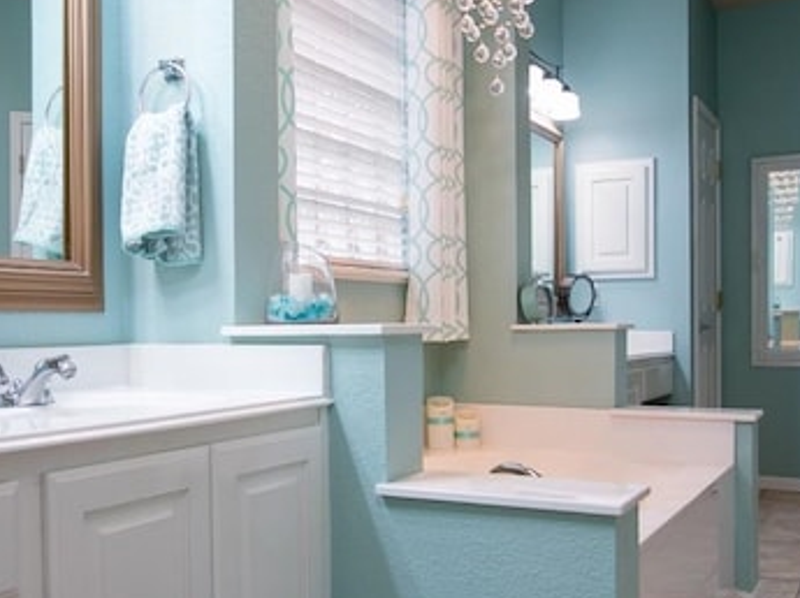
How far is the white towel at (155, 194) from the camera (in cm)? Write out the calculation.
Edge pixels: (169, 104), (175, 266)
Physical span ≈ 36.0 cm
Apparent span = √((175 − 169)² + (266 − 104)²) = 162 px
Focal length ≈ 910 px
Depth = focal length × physical span ÷ apparent span = 910 × 36.0 ÷ 162 = 202.2 cm
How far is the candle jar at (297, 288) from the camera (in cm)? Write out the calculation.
Edge pixels: (295, 242), (295, 324)
Physical span ≈ 19.6 cm
Apparent span = 324 − 242 = 82 px
Depth = focal length × physical span ÷ apparent span = 910 × 19.6 ÷ 82 = 217.5 cm
